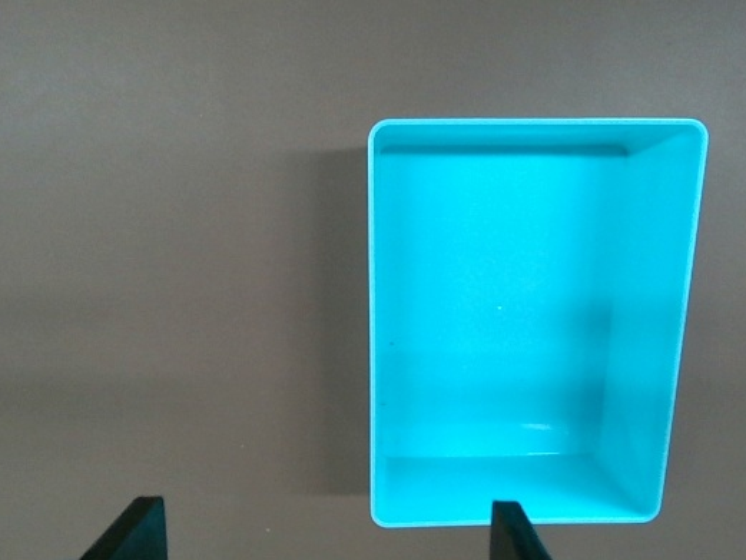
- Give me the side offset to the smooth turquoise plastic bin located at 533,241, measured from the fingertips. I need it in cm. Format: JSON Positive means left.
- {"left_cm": -16.1}
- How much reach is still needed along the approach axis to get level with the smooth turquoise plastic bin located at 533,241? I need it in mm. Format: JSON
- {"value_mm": 345}
